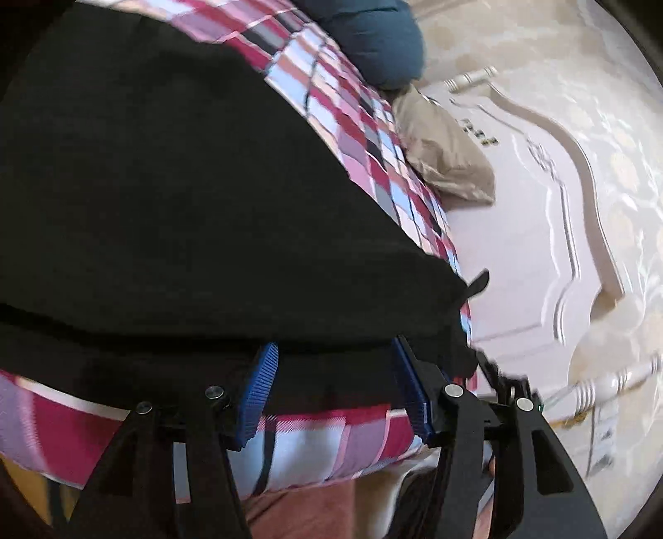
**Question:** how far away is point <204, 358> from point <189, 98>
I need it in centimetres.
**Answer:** 15 cm

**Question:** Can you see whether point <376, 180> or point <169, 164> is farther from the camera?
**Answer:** point <376, 180>

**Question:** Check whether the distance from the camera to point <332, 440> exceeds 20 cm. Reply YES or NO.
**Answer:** NO

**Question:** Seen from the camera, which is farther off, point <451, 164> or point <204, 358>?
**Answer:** point <451, 164>

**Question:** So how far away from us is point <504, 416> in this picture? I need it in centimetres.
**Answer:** 7 cm

